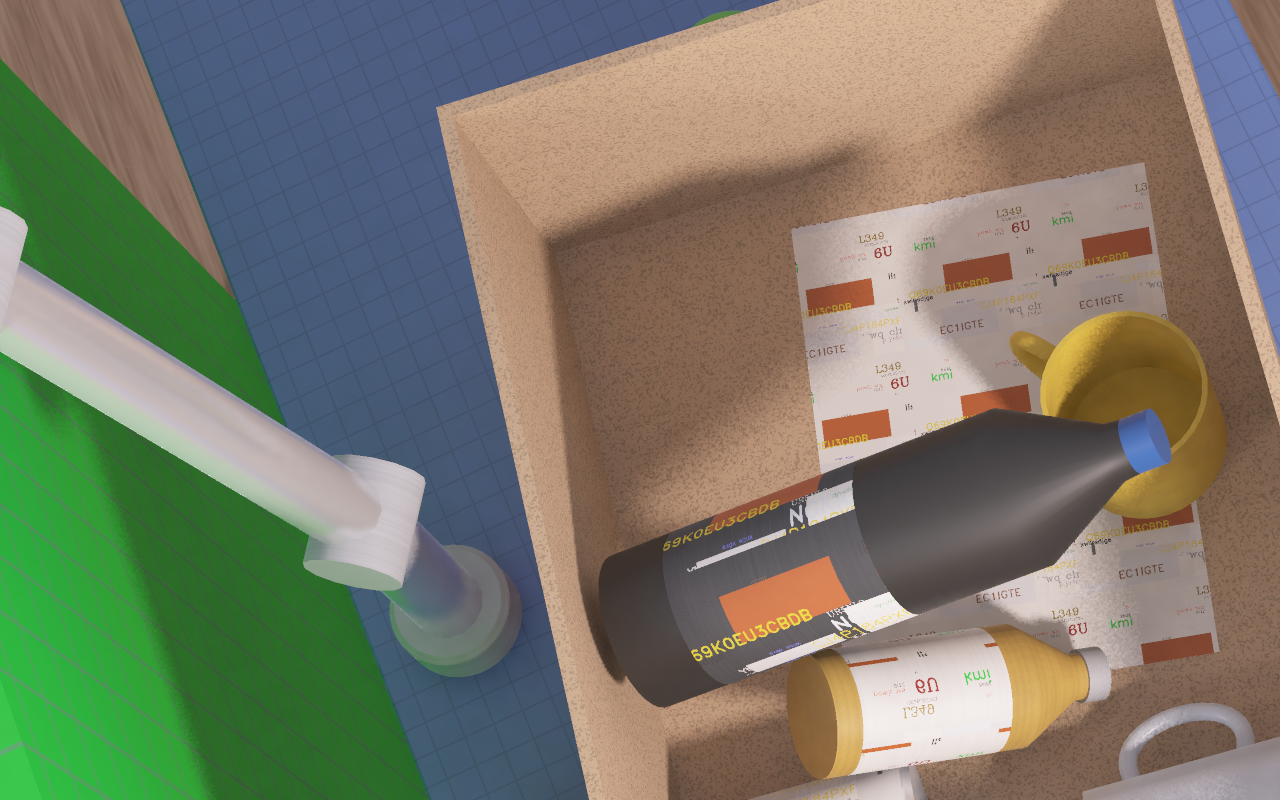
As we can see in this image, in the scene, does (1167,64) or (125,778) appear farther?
(1167,64)

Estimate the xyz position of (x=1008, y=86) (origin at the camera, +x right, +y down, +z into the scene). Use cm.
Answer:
(21.3, -18.1, 246.5)

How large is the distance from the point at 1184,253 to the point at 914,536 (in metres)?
0.328

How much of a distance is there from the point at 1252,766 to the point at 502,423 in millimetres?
509

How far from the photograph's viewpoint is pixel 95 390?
2079mm

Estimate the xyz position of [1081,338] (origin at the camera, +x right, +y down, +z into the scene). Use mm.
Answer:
(244, -34, 2362)

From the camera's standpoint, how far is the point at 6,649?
218.8cm

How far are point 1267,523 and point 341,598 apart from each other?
0.953 m

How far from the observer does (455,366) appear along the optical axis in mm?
2540

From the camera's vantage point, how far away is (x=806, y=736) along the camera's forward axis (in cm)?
231.3

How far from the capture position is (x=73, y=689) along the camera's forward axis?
2281 mm

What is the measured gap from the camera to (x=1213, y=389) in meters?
2.366

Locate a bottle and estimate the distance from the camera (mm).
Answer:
(933, 698), 2291 mm

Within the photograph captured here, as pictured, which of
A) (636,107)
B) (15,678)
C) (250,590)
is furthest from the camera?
(250,590)

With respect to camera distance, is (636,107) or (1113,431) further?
(636,107)

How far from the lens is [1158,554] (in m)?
2.395

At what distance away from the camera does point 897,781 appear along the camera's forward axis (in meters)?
2.317

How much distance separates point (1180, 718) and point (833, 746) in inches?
7.84
